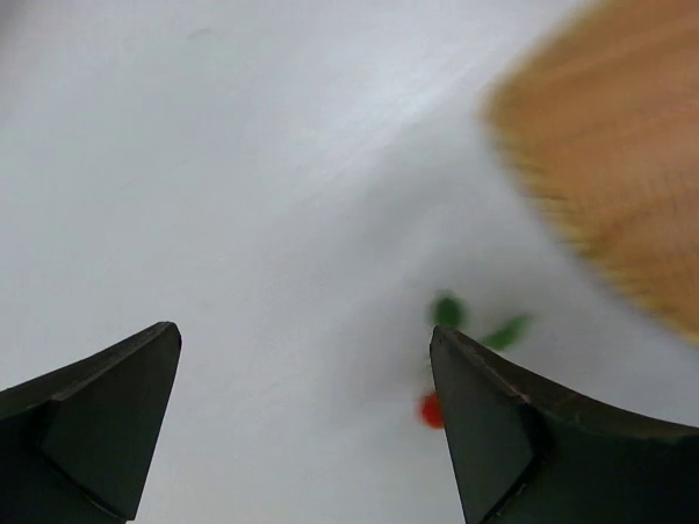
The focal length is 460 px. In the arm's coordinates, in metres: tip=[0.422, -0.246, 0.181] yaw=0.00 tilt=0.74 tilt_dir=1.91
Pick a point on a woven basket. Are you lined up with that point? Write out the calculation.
Woven basket: at (597, 116)
Spot straight below the gripper: (385, 262)
Error right in the picture: about 0.110 m
Error up in the picture: about 0.083 m
Picture right, in the arm's axes = (cos(yaw), sin(yaw)) = (cos(0.00), sin(0.00)) = (1.000, 0.000)
Picture up, in the arm's axes = (-sin(yaw), cos(yaw)) = (0.000, 1.000)
Move = error right * picture right + error up * picture up = 0.110 * (1.000, 0.000) + 0.083 * (0.000, 1.000) = (0.110, 0.083) m
Target = tip + move = (0.422, -0.246) + (0.110, 0.083) = (0.532, -0.163) m
Length of the move = sqrt(0.110^2 + 0.083^2) = 0.138 m
Lined up (within 0.02 m)? 0.138 >= 0.02, so no
